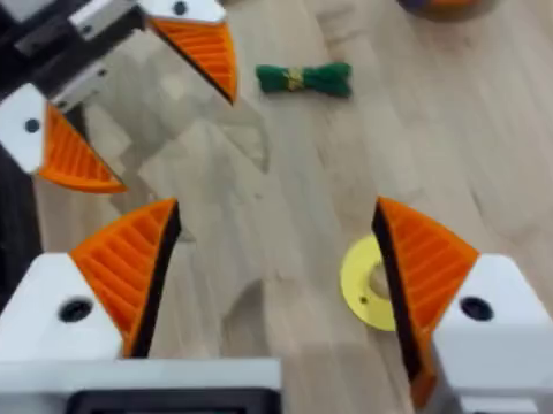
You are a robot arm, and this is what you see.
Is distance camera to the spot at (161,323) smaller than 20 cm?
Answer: No
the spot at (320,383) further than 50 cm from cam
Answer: No
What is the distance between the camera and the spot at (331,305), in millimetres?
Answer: 419
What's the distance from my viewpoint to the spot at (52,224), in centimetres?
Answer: 46.3
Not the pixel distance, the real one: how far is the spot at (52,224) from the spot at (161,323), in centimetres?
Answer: 16.9
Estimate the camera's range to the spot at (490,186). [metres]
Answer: 0.435
